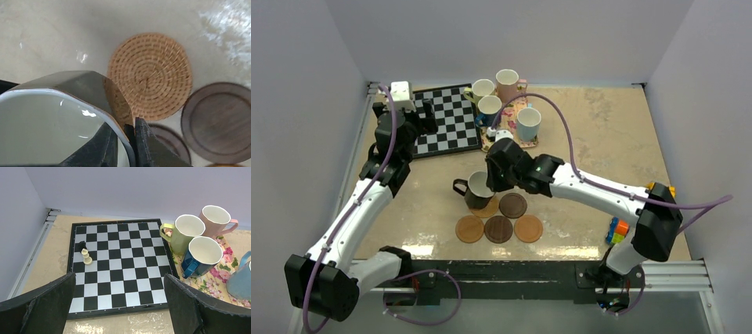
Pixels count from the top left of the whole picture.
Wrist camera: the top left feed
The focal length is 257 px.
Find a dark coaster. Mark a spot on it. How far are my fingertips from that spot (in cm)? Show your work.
Where the fingertips would meet: at (126, 124), depth ≈ 14.9 cm
Dark coaster: at (225, 123), depth ≈ 27.0 cm
Forward = object depth - fingertip depth = 27.0 - 14.9 = 12.1 cm
Right of the fingertips ≈ 10.3 cm
Down from the fingertips ≈ 1.4 cm
Distance = √(forward² + right² + down²) = √(12.1² + 10.3² + 1.4²) = 16.0 cm
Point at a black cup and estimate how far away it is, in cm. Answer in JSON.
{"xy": [33, 128], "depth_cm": 15.1}
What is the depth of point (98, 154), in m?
0.091
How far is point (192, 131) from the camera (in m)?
0.282
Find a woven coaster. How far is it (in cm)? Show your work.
Pixel: (150, 76)
Edge pixels: (130, 38), (176, 111)
Apparent size = √((176 - 130)² + (111 - 38)²) = 86 px
True size ≈ 9.7 cm
Depth = focal length · true size / apparent size = 257 · 9.7 / 86 = 29.0 cm
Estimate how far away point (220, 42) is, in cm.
26.3
